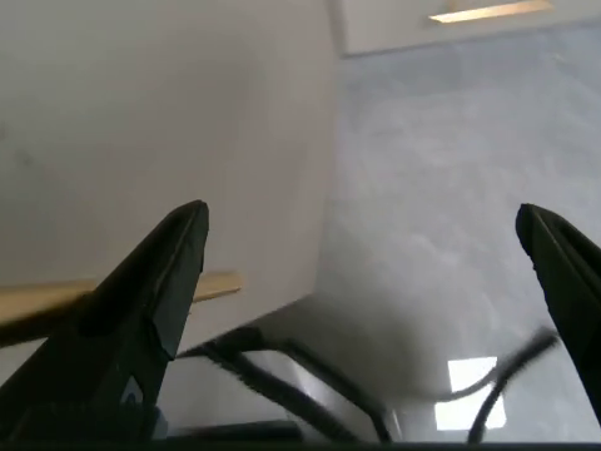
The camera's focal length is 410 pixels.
90 cm: is the spot at (327, 282) farther than that from the camera?
No.
In this image, which is closer: the spot at (491, 367) or the spot at (326, 410)?
The spot at (326, 410).
Looking at this photo, what's the depth of the spot at (423, 432)?
69.8 cm.
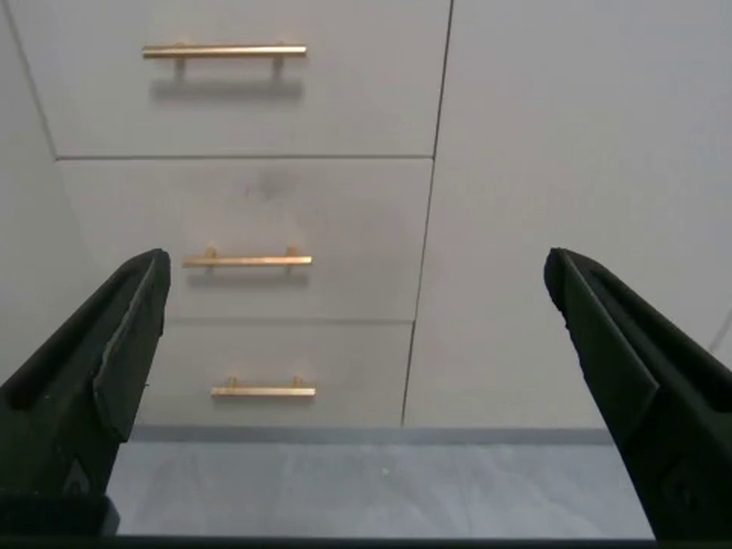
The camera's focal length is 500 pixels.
100 cm: is the spot at (98, 153) farther than that from the camera?
No.
In this image, which is closer: the spot at (685, 199) or the spot at (96, 86)?
The spot at (96, 86).
Looking at this photo, what's the depth of the spot at (412, 383)?
78.9 cm.
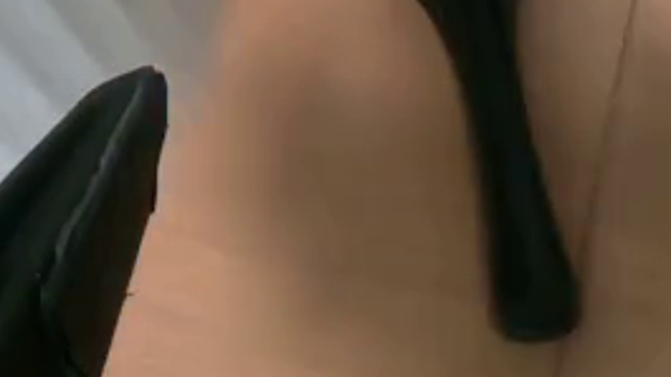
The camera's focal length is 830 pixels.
27 cm: is the spot at (16, 16) farther than that from the camera?
No.
Looking at this photo, what's the depth of the spot at (565, 241)?
19.7 cm.
